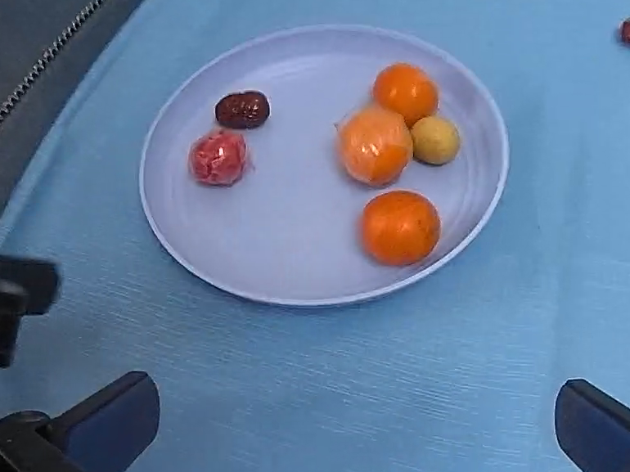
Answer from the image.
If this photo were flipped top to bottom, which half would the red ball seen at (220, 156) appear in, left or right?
left
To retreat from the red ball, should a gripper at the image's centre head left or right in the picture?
right
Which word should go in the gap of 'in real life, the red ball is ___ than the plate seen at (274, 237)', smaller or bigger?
smaller
